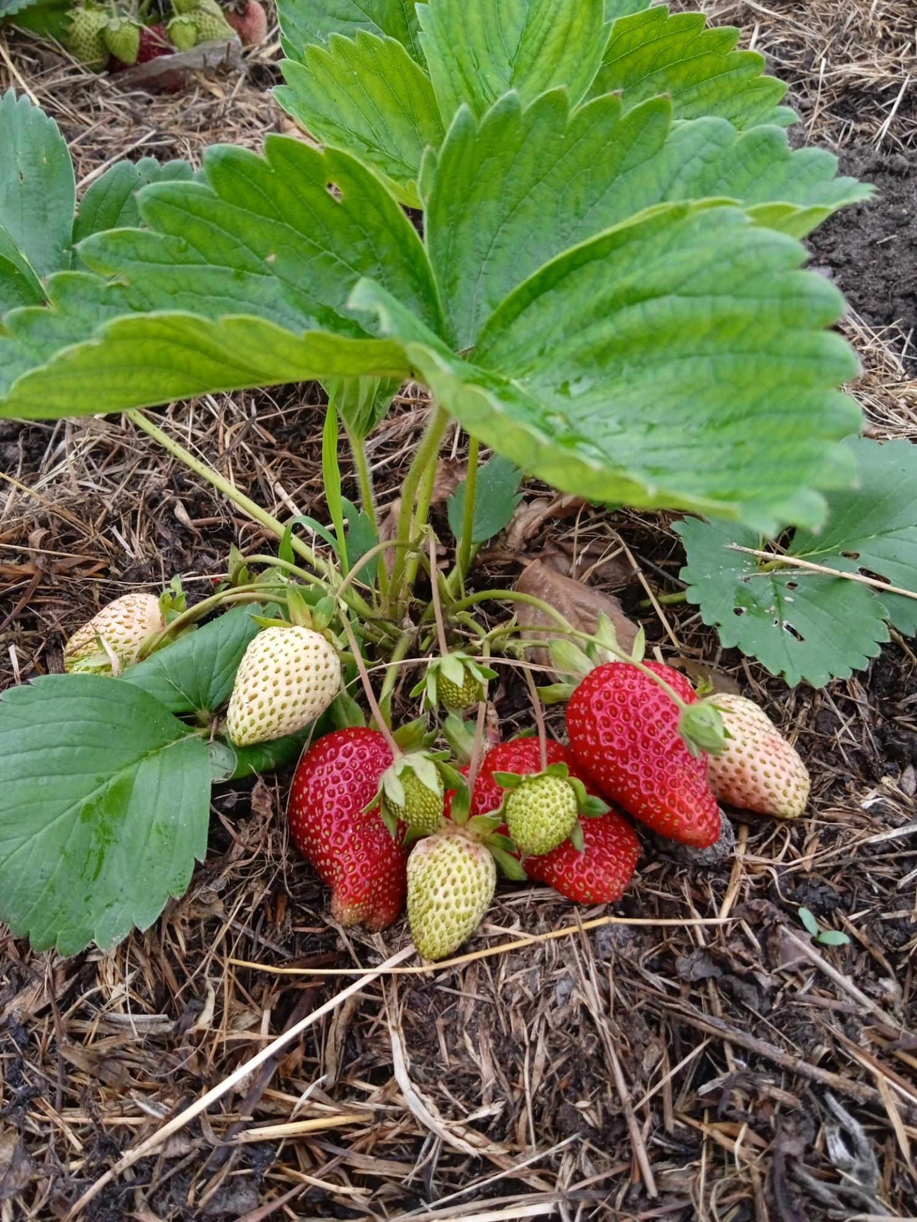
For the pale pink strawberry at pixel (757, 762), the width is 21 mm.
Width-wise, the unripe green strawberry at pixel (447, 891) comes in at 18 mm.
The span of the ripe red strawberry at pixel (348, 826) along its longest direction is 44 mm.
A gripper closing on the green stem at pixel (239, 501) needs an opening of about 3 mm.
The longest visible dimension of the unripe green strawberry at pixel (447, 891) is 28 mm.
